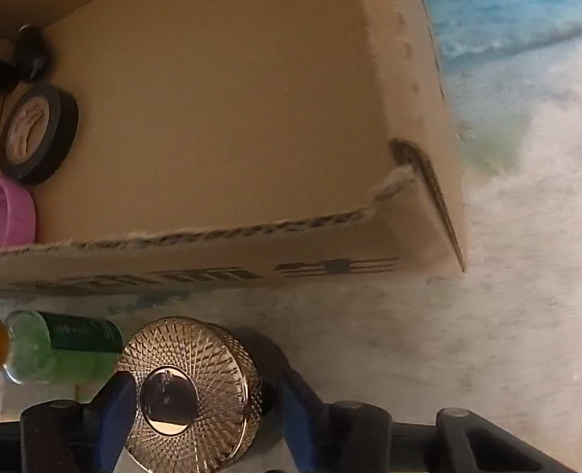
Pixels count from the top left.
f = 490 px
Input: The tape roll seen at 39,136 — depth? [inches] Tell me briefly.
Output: The range from the camera to the tape roll seen at 39,136 is 10.4 inches.
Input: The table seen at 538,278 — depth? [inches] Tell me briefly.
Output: The range from the camera to the table seen at 538,278 is 5.8 inches.
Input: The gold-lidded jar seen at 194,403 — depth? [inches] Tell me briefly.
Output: The range from the camera to the gold-lidded jar seen at 194,403 is 5.1 inches.
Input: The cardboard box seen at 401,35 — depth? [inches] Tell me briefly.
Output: The range from the camera to the cardboard box seen at 401,35 is 2.7 inches.
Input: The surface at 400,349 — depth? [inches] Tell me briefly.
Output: The range from the camera to the surface at 400,349 is 6.4 inches.
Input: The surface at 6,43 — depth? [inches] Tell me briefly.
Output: The range from the camera to the surface at 6,43 is 11.9 inches.
